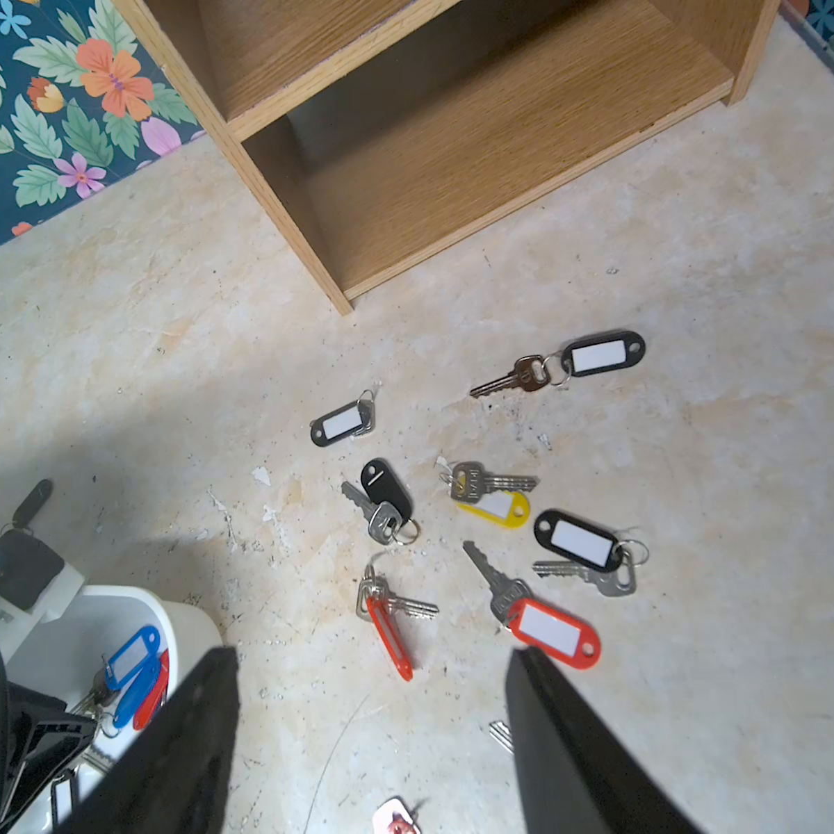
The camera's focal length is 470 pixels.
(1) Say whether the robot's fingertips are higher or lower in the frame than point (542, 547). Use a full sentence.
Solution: The robot's fingertips are lower in the frame.
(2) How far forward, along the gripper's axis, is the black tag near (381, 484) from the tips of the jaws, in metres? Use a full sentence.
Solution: In the gripper's forward direction, the gap from the tips to the black tag near (381, 484) measures 0.204 metres.
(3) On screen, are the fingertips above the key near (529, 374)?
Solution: No.
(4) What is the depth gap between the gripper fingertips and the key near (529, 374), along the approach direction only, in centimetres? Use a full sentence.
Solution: Projected onto the approach axis, the distance from the fingertips to the key near (529, 374) comes to 22.8 centimetres.
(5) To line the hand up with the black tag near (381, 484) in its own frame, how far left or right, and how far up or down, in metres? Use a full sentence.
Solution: The sideways and vertical offset from the gripper's axis to the black tag near (381, 484) is 0.015 metres to the right and 0.100 metres down.
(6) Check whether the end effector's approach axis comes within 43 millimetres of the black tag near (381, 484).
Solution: No
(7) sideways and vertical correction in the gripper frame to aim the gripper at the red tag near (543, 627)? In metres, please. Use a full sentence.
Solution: The in-plane displacement from the gripper axis to the red tag near (543, 627) amounts to 0.102 metres to the right and 0.131 metres down.
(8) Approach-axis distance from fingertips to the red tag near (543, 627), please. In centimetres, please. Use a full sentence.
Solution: In the pointing direction, the distance still to close between the jaws and the red tag near (543, 627) is 12.1 centimetres.
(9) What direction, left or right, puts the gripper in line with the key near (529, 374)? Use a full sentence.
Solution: From the hand's current position, the key near (529, 374) is to the right.
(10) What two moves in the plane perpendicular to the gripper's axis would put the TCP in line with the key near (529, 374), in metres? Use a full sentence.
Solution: To center the key near (529, 374) on the tool axis, the gripper moves 0.113 metres to the right and 0.034 metres down.
